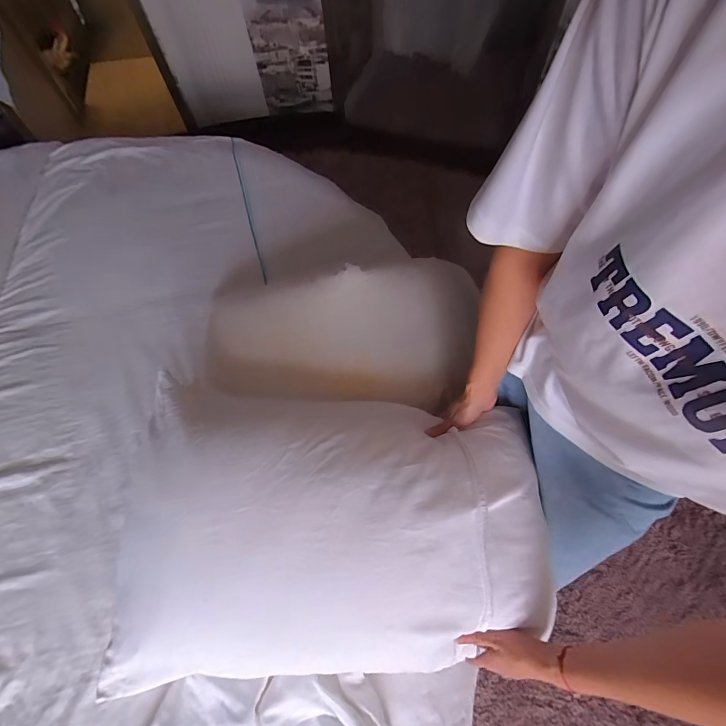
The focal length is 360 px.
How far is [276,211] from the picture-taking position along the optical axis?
110.6 centimetres

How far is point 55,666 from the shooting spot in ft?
1.928

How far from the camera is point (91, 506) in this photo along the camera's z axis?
69.9 cm

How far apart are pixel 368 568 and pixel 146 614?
0.316 metres

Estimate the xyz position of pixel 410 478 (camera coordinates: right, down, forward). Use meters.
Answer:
(0.067, 0.161, 0.502)

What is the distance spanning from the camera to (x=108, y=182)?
117.7cm

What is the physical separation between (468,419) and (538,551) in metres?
0.203

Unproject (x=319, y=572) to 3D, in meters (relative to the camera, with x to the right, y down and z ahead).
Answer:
(-0.055, 0.267, 0.458)

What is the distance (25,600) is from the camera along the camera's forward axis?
63.2cm

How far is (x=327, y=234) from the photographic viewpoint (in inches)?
43.28

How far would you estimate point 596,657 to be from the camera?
0.399m

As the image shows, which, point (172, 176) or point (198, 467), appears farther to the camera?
point (172, 176)

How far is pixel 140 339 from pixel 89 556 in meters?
0.460

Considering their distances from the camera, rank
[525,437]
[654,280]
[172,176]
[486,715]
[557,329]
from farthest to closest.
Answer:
[172,176], [486,715], [525,437], [557,329], [654,280]

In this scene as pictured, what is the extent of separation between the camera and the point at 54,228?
1.057 metres

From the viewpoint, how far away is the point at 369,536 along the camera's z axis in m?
0.468

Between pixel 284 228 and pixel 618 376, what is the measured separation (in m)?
1.016

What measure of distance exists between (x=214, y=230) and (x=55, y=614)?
96.3 centimetres

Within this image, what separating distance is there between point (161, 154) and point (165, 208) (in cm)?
28.9

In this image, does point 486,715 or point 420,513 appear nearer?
point 420,513

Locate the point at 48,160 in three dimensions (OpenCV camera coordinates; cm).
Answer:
(-106.8, -68.6, 121.9)

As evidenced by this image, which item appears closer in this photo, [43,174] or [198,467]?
[198,467]

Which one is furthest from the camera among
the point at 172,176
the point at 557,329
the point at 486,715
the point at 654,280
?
the point at 172,176
